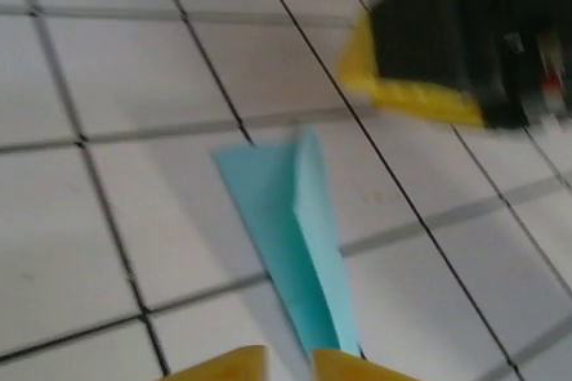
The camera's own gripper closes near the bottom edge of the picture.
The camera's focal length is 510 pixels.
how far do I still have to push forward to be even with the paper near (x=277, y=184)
21 cm
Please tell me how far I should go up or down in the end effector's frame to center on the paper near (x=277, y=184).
down by 6 cm
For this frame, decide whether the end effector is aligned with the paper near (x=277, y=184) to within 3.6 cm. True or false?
false
